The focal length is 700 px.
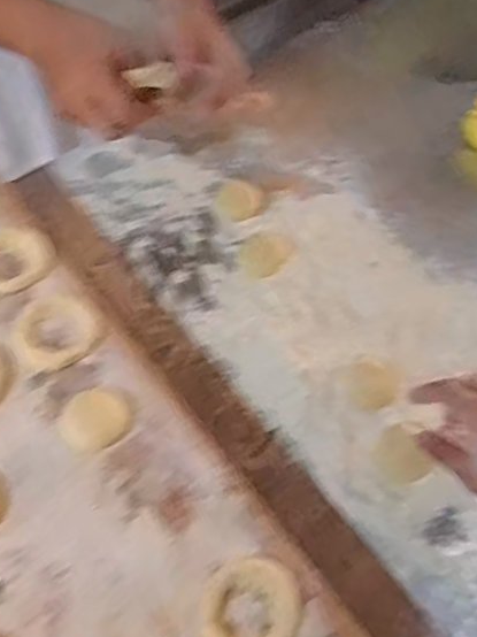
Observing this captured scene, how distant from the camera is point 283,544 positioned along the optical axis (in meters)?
0.505

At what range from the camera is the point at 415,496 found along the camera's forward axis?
1.961 ft

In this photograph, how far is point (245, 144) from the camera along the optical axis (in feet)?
2.367

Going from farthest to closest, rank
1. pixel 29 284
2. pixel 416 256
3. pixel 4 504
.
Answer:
pixel 416 256 > pixel 29 284 > pixel 4 504

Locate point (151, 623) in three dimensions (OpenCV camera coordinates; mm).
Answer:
(-56, 191, 475)

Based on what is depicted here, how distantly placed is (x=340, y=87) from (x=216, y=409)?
0.737 metres

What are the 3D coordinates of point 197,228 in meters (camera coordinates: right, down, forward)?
(-0.042, -0.093, 0.700)

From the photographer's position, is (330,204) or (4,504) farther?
(330,204)

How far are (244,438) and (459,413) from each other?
6.98 inches

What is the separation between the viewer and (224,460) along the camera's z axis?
532mm

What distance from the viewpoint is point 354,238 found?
69.2 cm

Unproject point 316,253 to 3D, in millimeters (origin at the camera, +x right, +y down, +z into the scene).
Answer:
(77, -66, 683)

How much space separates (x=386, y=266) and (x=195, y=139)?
0.862 feet

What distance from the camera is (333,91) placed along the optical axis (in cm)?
115.8

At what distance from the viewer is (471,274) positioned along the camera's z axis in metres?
0.692

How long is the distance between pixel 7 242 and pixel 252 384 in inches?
9.57

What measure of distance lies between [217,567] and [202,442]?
0.086 metres

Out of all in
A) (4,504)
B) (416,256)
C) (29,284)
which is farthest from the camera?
(416,256)

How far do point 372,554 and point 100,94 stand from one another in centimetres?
44.4

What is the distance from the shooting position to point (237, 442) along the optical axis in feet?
1.991

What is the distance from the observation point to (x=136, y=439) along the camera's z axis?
1.729ft

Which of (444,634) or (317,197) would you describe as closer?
(444,634)
